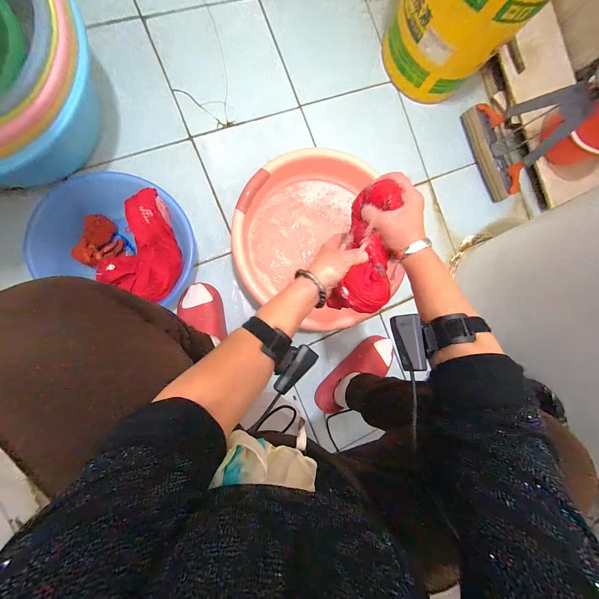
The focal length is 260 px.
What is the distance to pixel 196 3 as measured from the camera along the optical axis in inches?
25.66

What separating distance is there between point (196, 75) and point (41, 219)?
49.0 cm

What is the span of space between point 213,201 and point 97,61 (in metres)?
0.391

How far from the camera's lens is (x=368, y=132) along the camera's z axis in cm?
74.6

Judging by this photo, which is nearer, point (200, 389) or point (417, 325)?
point (200, 389)

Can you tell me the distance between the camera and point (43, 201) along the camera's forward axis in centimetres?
52.4

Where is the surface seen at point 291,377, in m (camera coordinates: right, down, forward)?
(-0.011, 0.102, 0.341)

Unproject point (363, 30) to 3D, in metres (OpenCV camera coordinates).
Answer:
(0.176, -0.743, 0.721)

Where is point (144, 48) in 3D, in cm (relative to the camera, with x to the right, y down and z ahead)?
(-36.8, -59.6, 62.0)

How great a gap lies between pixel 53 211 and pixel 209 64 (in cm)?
50.9

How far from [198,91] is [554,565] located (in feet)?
3.095

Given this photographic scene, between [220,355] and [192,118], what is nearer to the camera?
[220,355]

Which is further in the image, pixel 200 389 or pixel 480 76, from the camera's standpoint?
pixel 480 76

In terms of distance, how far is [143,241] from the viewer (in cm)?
54.9

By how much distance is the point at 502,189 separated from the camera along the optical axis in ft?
2.510

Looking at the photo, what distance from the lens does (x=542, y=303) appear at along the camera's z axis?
23.10 inches

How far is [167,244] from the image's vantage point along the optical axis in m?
0.571

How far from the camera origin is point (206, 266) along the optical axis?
2.109 feet

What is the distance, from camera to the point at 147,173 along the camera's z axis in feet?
1.987

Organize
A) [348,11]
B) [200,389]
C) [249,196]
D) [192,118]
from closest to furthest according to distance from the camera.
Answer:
[200,389]
[249,196]
[192,118]
[348,11]

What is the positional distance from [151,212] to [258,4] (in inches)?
24.68

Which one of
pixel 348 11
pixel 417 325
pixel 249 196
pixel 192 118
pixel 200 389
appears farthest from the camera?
pixel 348 11

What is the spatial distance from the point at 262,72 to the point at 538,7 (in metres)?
0.595
